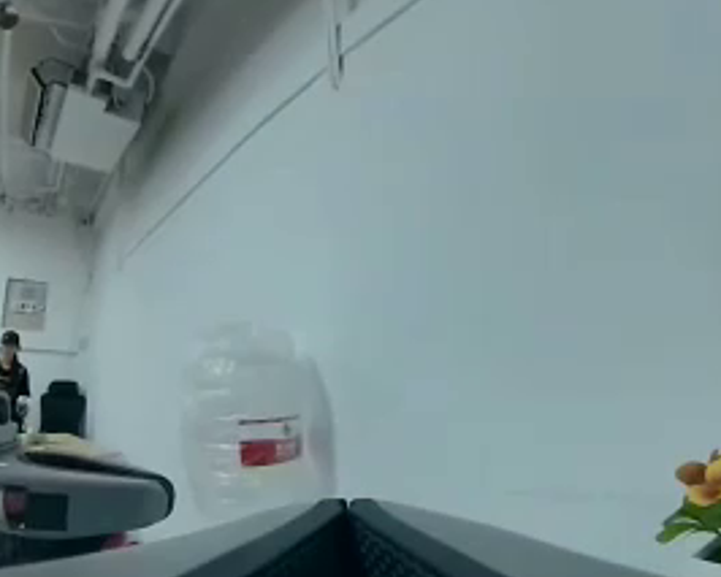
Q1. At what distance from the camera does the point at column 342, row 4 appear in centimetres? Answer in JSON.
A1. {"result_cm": 112.3}

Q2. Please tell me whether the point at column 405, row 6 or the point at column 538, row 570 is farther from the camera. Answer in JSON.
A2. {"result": "point at column 405, row 6"}

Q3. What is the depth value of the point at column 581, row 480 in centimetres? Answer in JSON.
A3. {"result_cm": 50.3}

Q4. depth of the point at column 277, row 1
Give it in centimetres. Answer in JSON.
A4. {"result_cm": 145.6}

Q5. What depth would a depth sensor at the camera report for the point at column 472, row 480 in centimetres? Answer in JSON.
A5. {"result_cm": 62.7}

